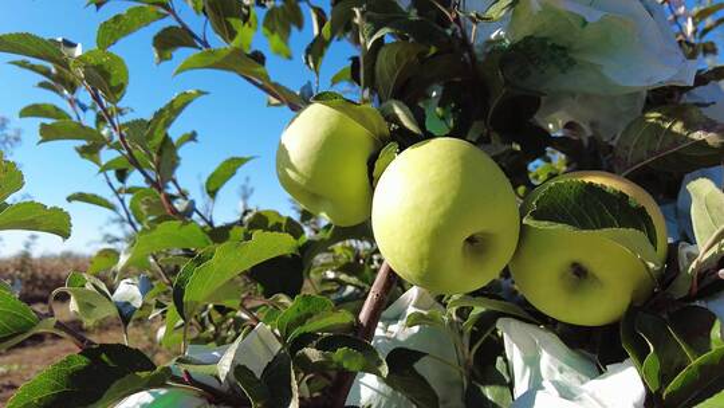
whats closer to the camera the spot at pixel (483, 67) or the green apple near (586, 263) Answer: the green apple near (586, 263)
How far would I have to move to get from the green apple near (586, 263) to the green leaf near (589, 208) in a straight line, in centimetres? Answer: around 3.5 centimetres
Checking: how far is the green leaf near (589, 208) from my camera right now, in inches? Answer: around 14.7 inches
